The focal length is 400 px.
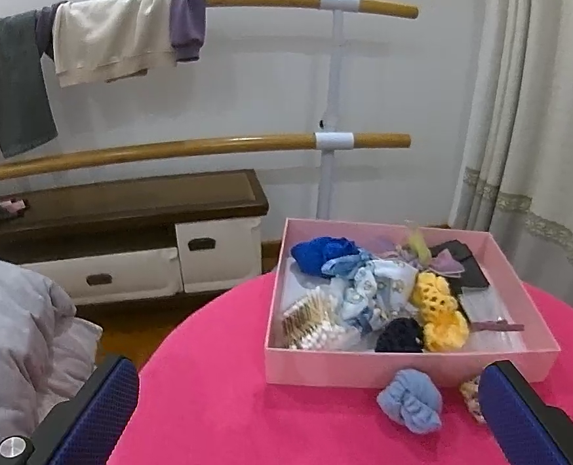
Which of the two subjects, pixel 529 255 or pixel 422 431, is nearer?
pixel 422 431

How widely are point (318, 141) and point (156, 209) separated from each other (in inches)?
26.85

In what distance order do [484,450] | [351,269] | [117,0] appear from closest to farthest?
[484,450] < [351,269] < [117,0]

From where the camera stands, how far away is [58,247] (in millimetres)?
1533

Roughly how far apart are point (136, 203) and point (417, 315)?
1.41m

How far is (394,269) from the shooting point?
1.633 ft

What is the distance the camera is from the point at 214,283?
1707mm

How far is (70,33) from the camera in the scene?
122.3cm

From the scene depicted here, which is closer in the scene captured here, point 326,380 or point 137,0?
point 326,380

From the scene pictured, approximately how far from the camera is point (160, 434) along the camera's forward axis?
13.83 inches

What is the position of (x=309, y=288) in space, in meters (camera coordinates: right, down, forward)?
(0.029, 0.073, 0.536)

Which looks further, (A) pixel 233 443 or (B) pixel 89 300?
(B) pixel 89 300

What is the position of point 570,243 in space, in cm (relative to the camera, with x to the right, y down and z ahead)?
(104.6, 3.9, 126.8)

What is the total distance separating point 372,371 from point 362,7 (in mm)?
1391

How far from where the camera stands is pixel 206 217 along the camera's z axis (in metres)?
1.58

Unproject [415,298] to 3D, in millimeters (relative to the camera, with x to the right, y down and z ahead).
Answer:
(160, 82, 490)

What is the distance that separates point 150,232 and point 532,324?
4.840 feet

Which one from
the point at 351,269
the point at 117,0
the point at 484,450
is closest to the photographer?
the point at 484,450

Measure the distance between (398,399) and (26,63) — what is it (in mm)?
1626

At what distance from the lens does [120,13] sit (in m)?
1.23

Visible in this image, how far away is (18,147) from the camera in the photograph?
1.36 m

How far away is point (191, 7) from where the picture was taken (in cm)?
126.6

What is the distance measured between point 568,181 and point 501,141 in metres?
0.43
